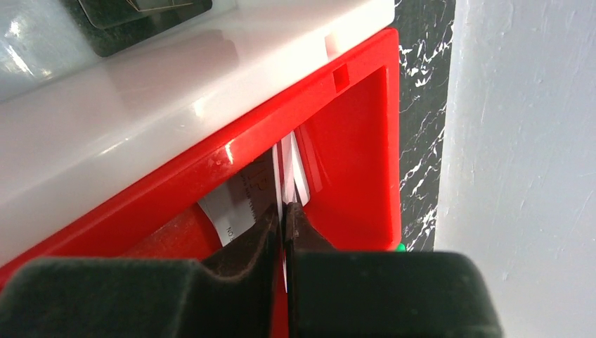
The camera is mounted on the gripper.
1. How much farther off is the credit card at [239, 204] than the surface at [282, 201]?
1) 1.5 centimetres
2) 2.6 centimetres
2
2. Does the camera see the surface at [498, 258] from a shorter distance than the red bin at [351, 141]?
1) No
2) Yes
1
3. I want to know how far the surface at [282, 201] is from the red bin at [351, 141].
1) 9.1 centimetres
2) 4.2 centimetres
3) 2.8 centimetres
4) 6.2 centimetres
2
